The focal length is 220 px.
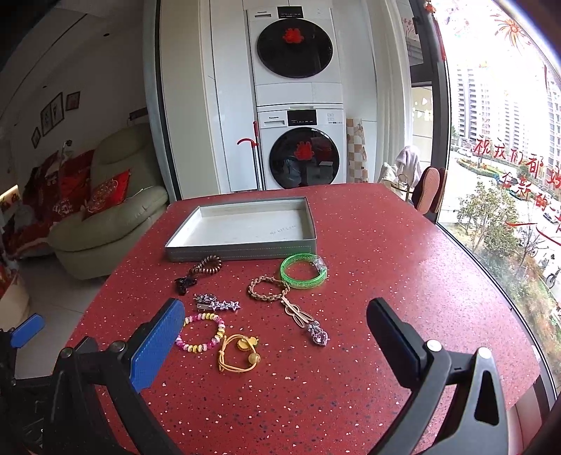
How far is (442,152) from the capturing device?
89.8cm

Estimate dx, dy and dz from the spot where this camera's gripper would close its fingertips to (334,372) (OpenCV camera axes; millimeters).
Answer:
(64, 109, 67)

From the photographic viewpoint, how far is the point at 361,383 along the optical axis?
0.178 meters

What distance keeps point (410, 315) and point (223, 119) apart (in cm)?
151.1

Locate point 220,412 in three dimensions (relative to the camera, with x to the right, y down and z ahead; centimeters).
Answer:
(-5.6, 17.9, 16.4)

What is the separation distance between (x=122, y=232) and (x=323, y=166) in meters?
1.367

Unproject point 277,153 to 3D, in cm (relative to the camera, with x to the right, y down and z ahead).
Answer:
(2.0, -59.0, 139.9)

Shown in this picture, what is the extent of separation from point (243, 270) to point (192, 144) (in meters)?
1.036

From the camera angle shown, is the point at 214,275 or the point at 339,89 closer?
the point at 214,275

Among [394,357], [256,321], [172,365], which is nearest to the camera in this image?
[394,357]

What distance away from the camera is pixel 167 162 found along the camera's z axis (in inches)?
45.42

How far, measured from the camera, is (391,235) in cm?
41.3

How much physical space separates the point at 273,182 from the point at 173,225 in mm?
1059

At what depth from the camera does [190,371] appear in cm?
20.6

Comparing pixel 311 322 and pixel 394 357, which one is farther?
pixel 311 322

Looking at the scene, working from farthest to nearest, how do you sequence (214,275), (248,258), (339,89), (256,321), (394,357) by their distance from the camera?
1. (339,89)
2. (248,258)
3. (214,275)
4. (256,321)
5. (394,357)

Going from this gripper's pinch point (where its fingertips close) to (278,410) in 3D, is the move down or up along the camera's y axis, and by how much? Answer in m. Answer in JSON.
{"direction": "down", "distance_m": 0.134}

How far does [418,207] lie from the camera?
0.862 metres

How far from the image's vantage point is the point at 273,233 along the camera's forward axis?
45.6 centimetres

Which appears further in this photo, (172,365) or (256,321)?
(256,321)

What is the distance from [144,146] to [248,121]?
0.875m

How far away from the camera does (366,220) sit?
478 mm

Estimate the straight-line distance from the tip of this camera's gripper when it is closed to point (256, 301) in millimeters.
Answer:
185

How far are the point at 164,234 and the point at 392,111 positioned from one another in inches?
54.22

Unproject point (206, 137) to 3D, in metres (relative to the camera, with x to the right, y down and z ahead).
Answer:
(-0.386, -0.578, 1.081)

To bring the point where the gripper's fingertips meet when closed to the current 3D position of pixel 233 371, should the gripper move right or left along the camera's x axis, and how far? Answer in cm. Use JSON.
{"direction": "left", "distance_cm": 4.6}

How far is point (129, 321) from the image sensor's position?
0.896ft
